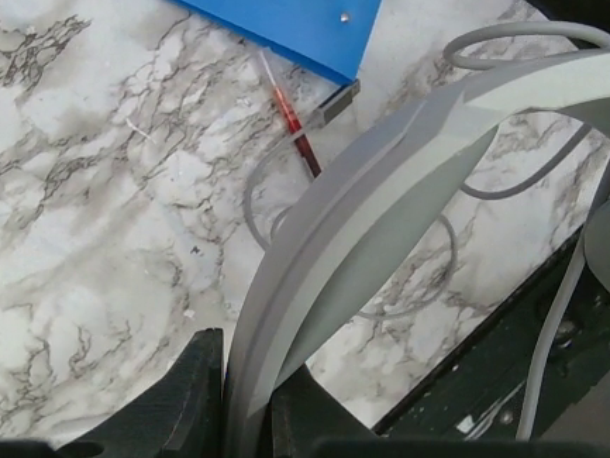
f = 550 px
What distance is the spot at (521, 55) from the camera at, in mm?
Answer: 519 millimetres
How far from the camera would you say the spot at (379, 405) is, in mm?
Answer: 461 millimetres
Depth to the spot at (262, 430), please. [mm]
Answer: 79 millimetres
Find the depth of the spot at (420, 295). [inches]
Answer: 18.8 inches
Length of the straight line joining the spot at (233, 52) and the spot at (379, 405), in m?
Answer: 0.305 metres
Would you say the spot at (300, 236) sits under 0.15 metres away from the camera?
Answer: yep
